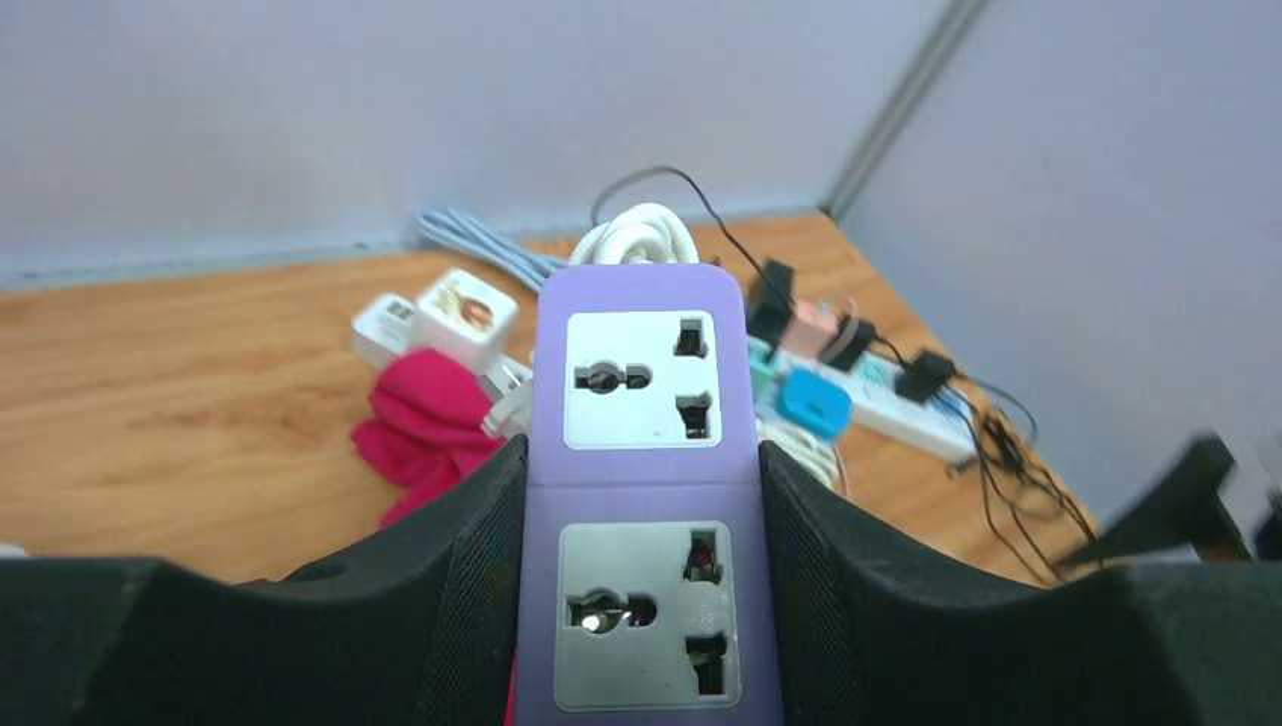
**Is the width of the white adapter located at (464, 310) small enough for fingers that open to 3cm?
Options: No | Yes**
No

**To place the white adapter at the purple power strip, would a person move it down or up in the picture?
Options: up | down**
down

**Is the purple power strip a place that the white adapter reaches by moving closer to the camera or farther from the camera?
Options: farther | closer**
closer

